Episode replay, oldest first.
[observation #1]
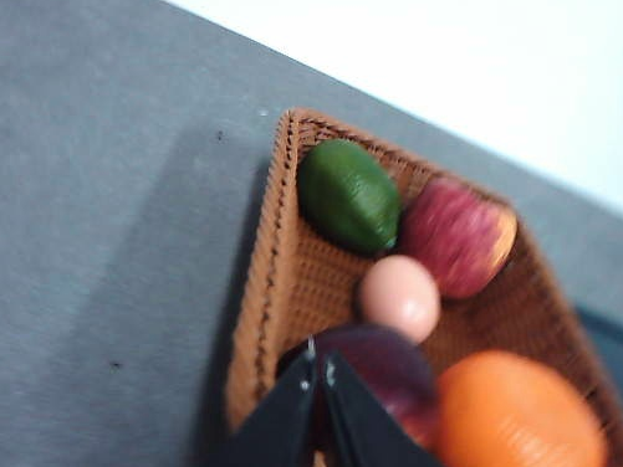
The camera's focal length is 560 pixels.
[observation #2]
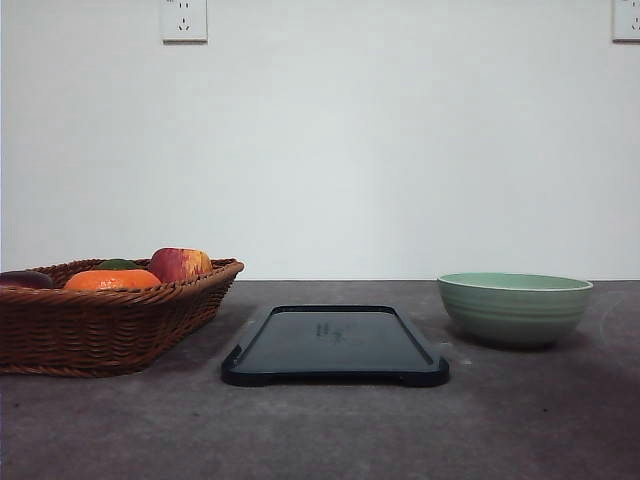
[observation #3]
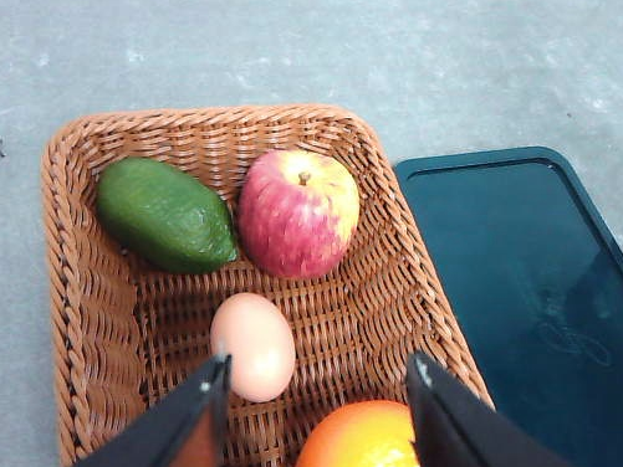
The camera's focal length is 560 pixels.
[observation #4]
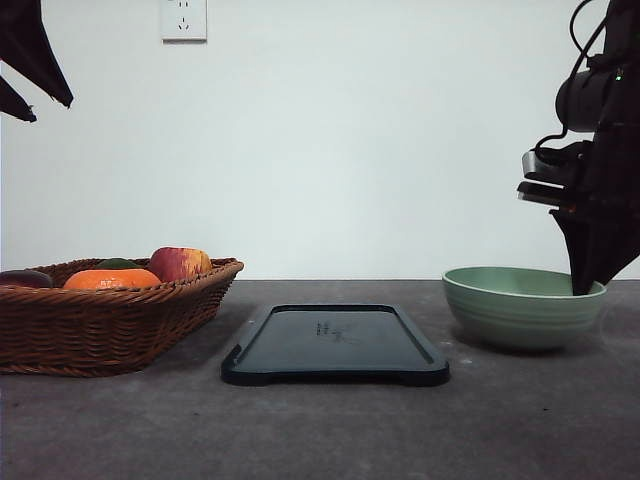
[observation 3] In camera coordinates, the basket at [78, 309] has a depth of 267 mm.
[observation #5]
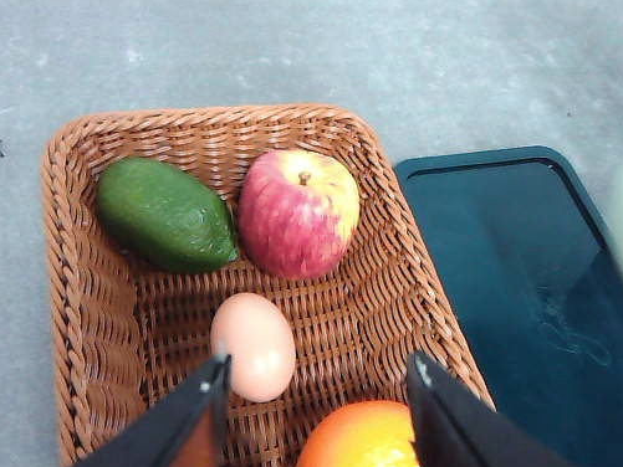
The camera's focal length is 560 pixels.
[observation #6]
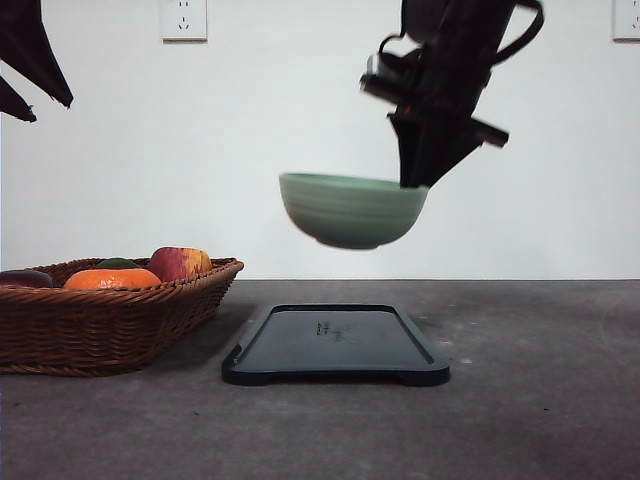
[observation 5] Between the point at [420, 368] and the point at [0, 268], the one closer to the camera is the point at [420, 368].
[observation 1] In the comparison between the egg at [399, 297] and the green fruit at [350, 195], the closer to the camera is the egg.
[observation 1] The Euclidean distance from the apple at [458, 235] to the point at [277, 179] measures 121 mm.
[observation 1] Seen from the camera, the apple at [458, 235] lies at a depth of 344 mm.
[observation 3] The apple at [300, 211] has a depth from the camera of 301 mm.
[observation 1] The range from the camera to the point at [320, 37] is 694 mm.
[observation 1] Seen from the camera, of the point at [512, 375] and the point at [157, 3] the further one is the point at [157, 3].
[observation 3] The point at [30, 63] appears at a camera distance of 423 mm.
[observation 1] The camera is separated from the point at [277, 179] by 299 mm.
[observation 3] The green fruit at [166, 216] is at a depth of 305 mm.
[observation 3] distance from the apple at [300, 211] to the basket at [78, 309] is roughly 118 mm
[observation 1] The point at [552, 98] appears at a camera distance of 727 mm.
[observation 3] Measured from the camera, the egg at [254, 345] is 288 mm away.
